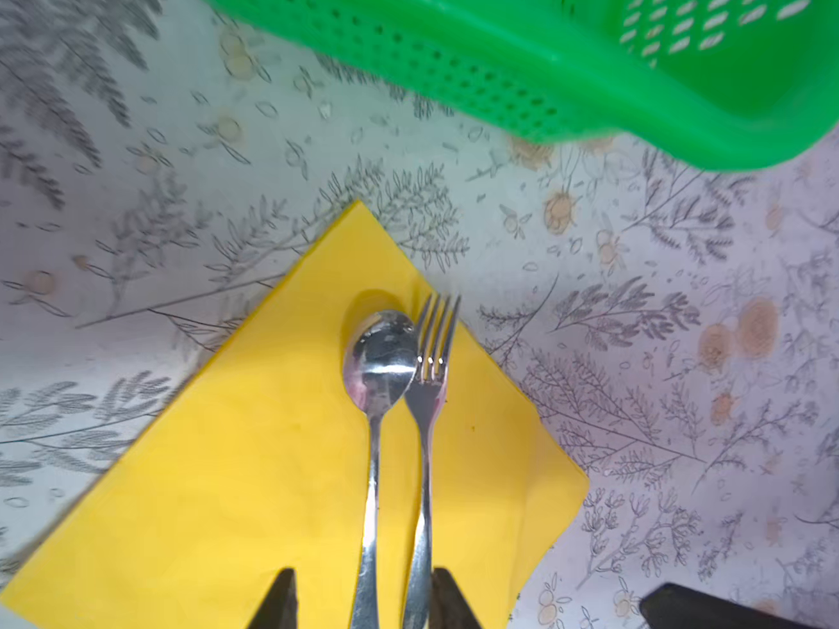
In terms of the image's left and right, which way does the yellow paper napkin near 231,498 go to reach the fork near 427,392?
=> Right.
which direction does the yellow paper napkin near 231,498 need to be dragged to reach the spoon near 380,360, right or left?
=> Right.
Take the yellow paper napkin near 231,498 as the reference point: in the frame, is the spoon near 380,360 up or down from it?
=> Up.
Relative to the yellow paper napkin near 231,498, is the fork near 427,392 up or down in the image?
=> Up.
